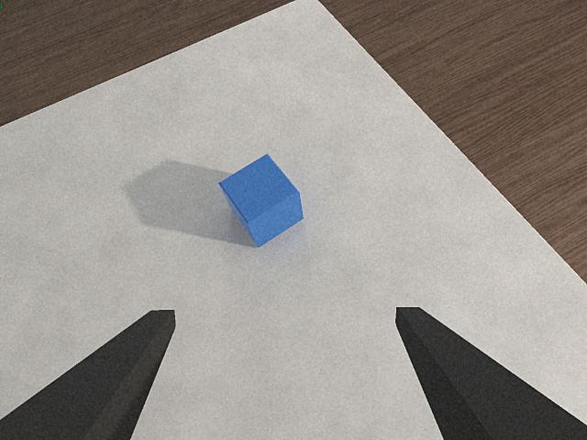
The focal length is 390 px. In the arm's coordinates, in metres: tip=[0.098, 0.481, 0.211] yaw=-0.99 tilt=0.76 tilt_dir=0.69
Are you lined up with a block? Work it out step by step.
Block: pixel (262, 199)
Where the gripper would land if lowered straight down: (314, 377)
Error right in the image ≈ -0.036 m
Error up in the image ≈ 0.138 m
Image right, in the arm's axes = (cos(yaw), sin(yaw)) = (cos(-0.99), sin(-0.99)) = (0.549, -0.836)
Image up, in the arm's axes = (-sin(yaw), cos(yaw)) = (0.836, 0.549)
Move = error right × image right + error up × image up = -0.036 × (0.549, -0.836) + 0.138 × (0.836, 0.549) = (0.096, 0.106) m
New position = tip + move = (0.098, 0.481) + (0.096, 0.106) = (0.194, 0.587) m
Distance to move = √(0.096² + 0.106²) = 0.143 m
Lined up (within 0.02 m)? 0.143 ≥ 0.02, so no
